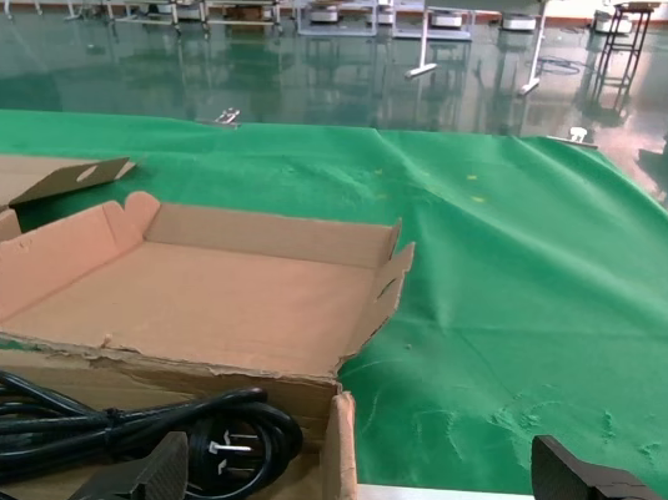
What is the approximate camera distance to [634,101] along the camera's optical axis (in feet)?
9.71

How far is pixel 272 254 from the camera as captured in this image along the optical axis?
0.44 metres

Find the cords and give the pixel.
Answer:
[106, 424]

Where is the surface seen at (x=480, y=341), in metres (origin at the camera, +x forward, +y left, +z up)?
(0.349, -0.105, -0.065)

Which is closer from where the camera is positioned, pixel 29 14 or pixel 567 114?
pixel 567 114

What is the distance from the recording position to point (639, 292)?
39.2cm

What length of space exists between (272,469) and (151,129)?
59.8 cm

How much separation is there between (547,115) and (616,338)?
2762mm

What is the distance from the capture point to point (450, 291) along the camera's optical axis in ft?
1.31

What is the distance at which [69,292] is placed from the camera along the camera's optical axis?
0.37 m

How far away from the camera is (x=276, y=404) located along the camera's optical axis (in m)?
0.27

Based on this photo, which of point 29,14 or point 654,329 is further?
point 29,14

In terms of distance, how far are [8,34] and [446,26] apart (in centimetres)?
399.8

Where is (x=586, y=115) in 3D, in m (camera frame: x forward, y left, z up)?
(2.770, -1.457, 0.779)

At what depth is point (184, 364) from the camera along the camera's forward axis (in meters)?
0.29

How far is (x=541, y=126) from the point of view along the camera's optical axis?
8.634ft

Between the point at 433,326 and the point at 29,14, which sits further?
the point at 29,14

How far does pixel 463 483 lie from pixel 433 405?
0.05m
